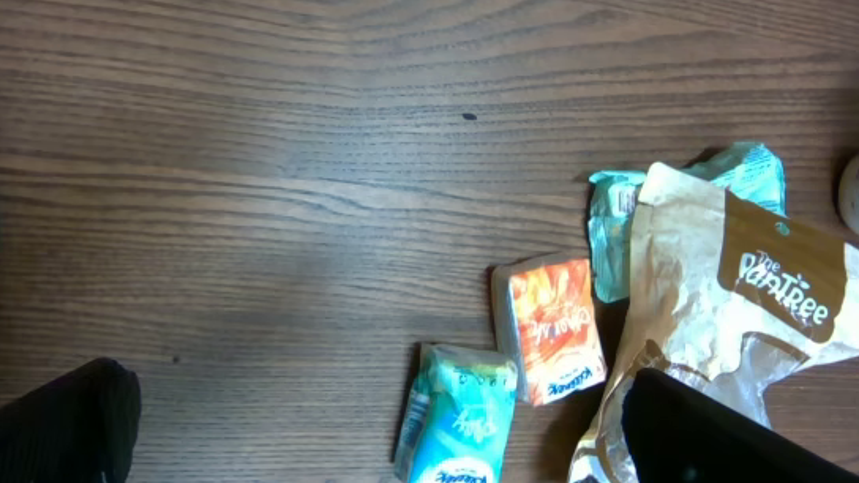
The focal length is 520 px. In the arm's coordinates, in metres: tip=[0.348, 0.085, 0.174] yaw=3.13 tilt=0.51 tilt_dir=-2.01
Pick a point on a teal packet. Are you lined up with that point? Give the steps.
Teal packet: at (461, 400)
Spot straight below the gripper: (297, 275)
Gap right in the picture: about 0.080 m
Gap up in the picture: about -0.061 m
Picture right, in the arm's axes = (cos(yaw), sin(yaw)) = (cos(3.13), sin(3.13)) = (-1.000, 0.012)
Picture up, in the arm's axes = (-sin(yaw), cos(yaw)) = (-0.012, -1.000)
Move = gap right * picture right + gap up * picture up = 0.080 * (-1.000, 0.012) + (-0.061) * (-0.012, -1.000) = (-0.079, 0.062) m
New position = tip + move = (0.348, 0.085) + (-0.079, 0.062) = (0.269, 0.147) m
Distance to move = sqrt((-0.079)^2 + 0.062^2) = 0.100 m
Lined up (within 0.02 m)? 0.100 >= 0.02, so no
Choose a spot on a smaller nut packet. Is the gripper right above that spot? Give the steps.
Smaller nut packet: at (542, 302)
Spot straight below the gripper: (297, 275)
Gap right in the picture: about 0.129 m
Gap up in the picture: about -0.015 m
Picture right, in the arm's axes = (cos(yaw), sin(yaw)) = (cos(3.13), sin(3.13)) = (-1.000, 0.012)
Picture up, in the arm's axes = (-sin(yaw), cos(yaw)) = (-0.012, -1.000)
Move = gap right * picture right + gap up * picture up = 0.129 * (-1.000, 0.012) + (-0.015) * (-0.012, -1.000) = (-0.129, 0.017) m
New position = tip + move = (0.348, 0.085) + (-0.129, 0.017) = (0.219, 0.102) m
Distance to move = sqrt((-0.129)^2 + 0.017^2) = 0.130 m
Lined up (within 0.02 m)? 0.130 >= 0.02, so no
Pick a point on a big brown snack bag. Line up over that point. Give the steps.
Big brown snack bag: at (757, 303)
Spot straight below the gripper: (297, 275)
Gap right in the picture: about 0.225 m
Gap up in the picture: about -0.011 m
Picture right, in the arm's axes = (cos(yaw), sin(yaw)) = (cos(3.13), sin(3.13)) = (-1.000, 0.012)
Picture up, in the arm's axes = (-sin(yaw), cos(yaw)) = (-0.012, -1.000)
Move = gap right * picture right + gap up * picture up = 0.225 * (-1.000, 0.012) + (-0.011) * (-0.012, -1.000) = (-0.225, 0.014) m
New position = tip + move = (0.348, 0.085) + (-0.225, 0.014) = (0.123, 0.099) m
Distance to move = sqrt((-0.225)^2 + 0.014^2) = 0.225 m
Lined up to begin with (within 0.02 m)? 0.225 >= 0.02, so no
